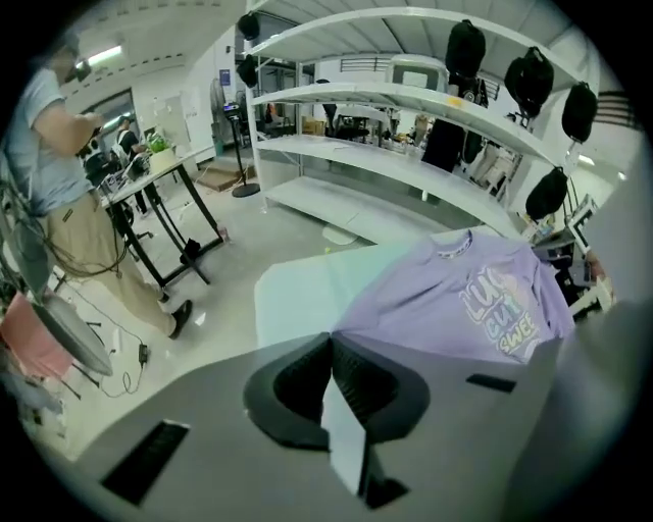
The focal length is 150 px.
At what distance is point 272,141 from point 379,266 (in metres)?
1.45

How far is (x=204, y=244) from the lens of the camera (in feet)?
3.81

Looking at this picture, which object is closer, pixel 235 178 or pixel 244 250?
pixel 244 250

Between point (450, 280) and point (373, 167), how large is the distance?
758mm

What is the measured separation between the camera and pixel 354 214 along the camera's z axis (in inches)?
46.65

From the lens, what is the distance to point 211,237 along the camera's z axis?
1.22 meters

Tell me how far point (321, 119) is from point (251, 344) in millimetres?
5985

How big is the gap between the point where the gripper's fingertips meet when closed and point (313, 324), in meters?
0.06

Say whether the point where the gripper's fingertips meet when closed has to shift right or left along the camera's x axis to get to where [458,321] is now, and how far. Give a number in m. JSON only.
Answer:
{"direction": "right", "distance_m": 0.160}

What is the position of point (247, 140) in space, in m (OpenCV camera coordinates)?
(-2.142, -3.238, 3.255)

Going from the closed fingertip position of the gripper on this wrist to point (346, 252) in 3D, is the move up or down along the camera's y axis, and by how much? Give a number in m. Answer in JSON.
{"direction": "up", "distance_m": 0.065}

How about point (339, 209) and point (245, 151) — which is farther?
point (245, 151)

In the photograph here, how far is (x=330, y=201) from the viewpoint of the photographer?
1309 mm

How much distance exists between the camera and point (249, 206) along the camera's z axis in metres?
1.57

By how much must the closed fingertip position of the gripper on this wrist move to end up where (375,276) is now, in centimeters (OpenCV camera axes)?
(5.9, -3.0, 9.3)

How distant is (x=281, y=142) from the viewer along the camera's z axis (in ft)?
3.39

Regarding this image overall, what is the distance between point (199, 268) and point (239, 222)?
59.2 cm

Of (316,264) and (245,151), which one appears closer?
(316,264)

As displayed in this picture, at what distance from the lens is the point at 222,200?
5.570 feet

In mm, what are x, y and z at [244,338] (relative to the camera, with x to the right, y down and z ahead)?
(-435, 421, 703)

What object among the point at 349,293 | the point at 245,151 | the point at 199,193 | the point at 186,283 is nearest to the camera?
the point at 349,293

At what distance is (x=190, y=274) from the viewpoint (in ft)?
3.09

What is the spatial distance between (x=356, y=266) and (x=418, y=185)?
70.9 cm

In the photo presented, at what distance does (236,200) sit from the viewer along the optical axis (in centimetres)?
168.2

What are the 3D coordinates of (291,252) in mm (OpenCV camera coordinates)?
(-264, -55, 1126)

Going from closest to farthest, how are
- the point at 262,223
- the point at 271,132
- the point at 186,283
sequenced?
the point at 186,283 < the point at 262,223 < the point at 271,132

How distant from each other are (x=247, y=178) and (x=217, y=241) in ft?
5.07
